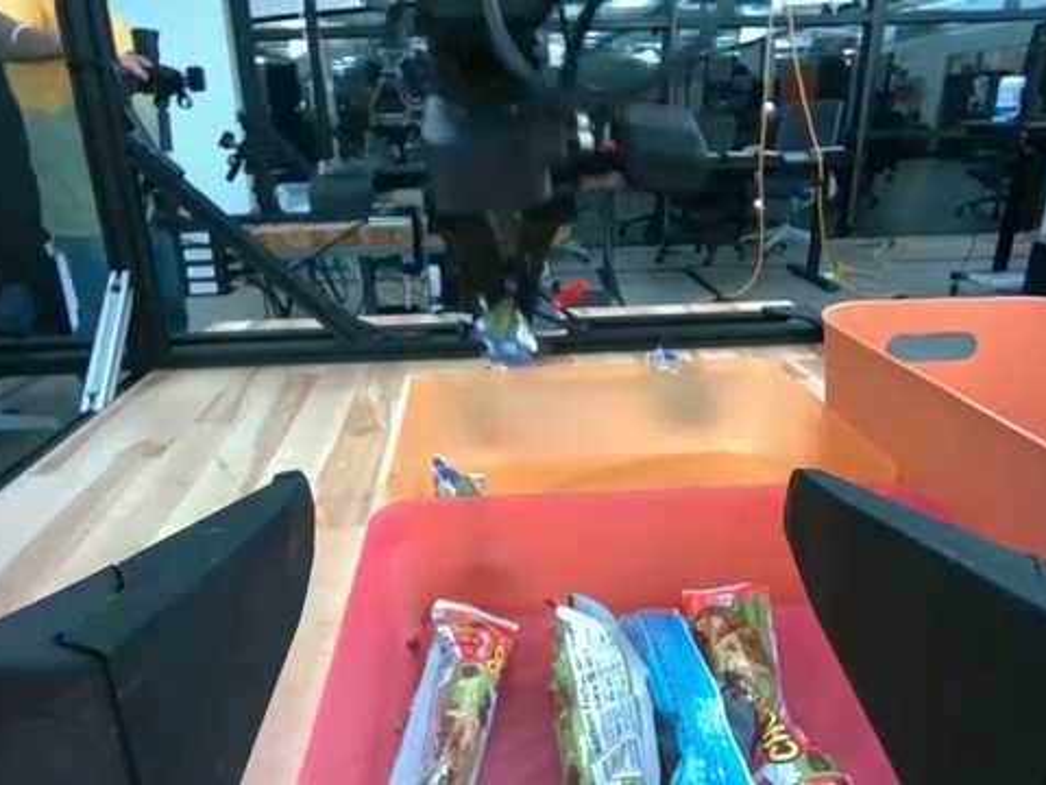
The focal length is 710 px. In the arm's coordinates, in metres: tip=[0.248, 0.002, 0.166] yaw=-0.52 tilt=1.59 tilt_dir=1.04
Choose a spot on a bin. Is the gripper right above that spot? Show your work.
Bin: pixel (1018, 432)
Where the gripper would land: below the picture
Offset right in the picture ≈ 0.174 m
Offset up in the picture ≈ 0.142 m
Picture right, in the arm's axes = (cos(yaw), sin(yaw)) = (cos(-0.52), sin(-0.52)) = (0.868, -0.497)
Picture up, in the arm's axes = (-sin(yaw), cos(yaw)) = (0.497, 0.868)
Move = offset right × picture right + offset up × picture up = 0.174 × (0.868, -0.497) + 0.142 × (0.497, 0.868) = (0.222, 0.037) m
New position = tip + move = (0.248, 0.002) + (0.222, 0.037) = (0.470, 0.039) m
Distance to move = √(0.222² + 0.037²) = 0.225 m
Lined up (within 0.02 m)? 0.225 ≥ 0.02, so no
